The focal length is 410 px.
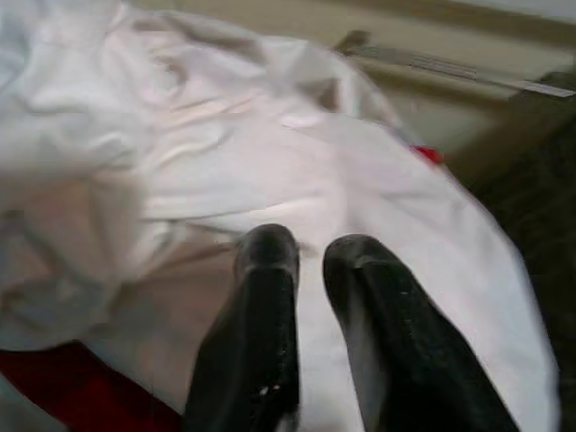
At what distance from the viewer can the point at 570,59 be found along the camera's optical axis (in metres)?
0.31

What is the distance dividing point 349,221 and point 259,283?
116 millimetres

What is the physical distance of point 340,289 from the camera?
8.8 cm

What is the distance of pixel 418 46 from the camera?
1.124 feet

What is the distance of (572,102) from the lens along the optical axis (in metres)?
0.34

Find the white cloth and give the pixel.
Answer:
(213, 155)

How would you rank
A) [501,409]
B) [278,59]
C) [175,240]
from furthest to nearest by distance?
[278,59]
[175,240]
[501,409]

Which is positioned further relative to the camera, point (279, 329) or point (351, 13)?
point (351, 13)

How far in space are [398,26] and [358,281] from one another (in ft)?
1.04

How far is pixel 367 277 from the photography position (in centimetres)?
7.5

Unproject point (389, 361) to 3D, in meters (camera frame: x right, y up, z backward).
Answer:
(0.015, -0.022, -0.061)

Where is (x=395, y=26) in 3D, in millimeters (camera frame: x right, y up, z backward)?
(88, 156, -335)

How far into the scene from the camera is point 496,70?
0.34 meters

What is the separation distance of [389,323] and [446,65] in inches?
13.34

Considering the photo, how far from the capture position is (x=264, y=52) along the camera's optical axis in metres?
0.29

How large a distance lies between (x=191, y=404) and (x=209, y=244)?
9.2 cm

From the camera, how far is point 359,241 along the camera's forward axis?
0.305ft

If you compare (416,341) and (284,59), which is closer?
(416,341)
